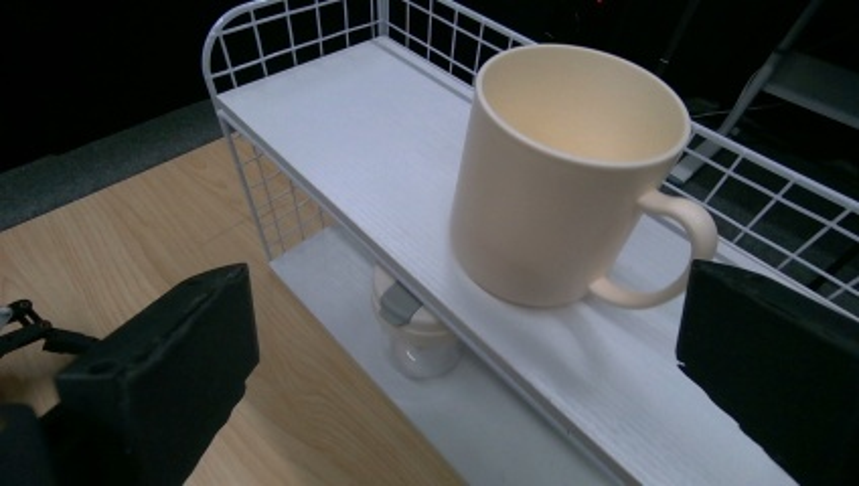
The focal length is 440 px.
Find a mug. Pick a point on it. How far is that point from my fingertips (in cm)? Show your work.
Where the fingertips would meet: at (463, 268), depth ≈ 11.2 cm
Mug: at (580, 132), depth ≈ 21.4 cm
Ahead = object depth - fingertip depth = 21.4 - 11.2 = 10.2 cm
Right of the fingertips ≈ 6.5 cm
Down from the fingertips ≈ -6.0 cm
Total distance = √(ahead² + right² + down²) = √(10.2² + 6.5² + (-6.0)²) = 13.5 cm
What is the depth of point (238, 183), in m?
0.528
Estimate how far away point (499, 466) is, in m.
0.336
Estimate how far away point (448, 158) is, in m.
0.278
